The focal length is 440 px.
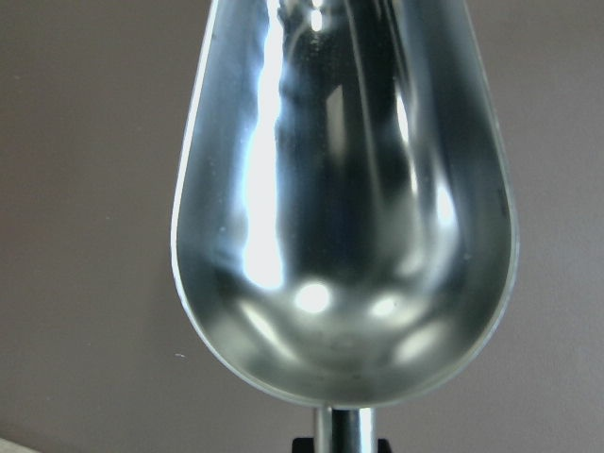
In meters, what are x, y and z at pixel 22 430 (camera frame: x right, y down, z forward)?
(-0.180, 0.132, 0.278)

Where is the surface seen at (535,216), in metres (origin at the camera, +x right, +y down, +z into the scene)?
(0.142, -0.005, 0.267)

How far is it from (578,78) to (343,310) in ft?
0.752

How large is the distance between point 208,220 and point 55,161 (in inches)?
6.90

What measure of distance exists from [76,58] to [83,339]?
0.174m

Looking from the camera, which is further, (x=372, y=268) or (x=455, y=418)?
(x=455, y=418)

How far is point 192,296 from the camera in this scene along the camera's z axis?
5.56 inches

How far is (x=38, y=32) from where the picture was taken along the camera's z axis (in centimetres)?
26.6

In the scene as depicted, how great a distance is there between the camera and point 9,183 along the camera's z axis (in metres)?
0.271

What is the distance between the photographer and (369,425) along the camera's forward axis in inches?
4.67

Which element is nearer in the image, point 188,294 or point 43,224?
point 188,294

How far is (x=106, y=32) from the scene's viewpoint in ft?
0.872

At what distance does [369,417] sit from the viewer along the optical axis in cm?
11.9

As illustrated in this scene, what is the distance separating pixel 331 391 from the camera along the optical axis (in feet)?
0.406

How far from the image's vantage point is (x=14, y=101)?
26.9 centimetres

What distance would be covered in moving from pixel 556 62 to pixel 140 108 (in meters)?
0.254

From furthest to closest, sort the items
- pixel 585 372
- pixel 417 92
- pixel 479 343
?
1. pixel 585 372
2. pixel 417 92
3. pixel 479 343

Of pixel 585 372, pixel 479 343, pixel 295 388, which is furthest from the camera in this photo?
pixel 585 372

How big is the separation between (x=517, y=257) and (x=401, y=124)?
14.0 centimetres

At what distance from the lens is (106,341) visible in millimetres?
274

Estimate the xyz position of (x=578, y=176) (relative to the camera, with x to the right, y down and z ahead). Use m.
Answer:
(0.167, -0.029, 0.265)

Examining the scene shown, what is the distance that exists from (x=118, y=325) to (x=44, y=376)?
58 mm
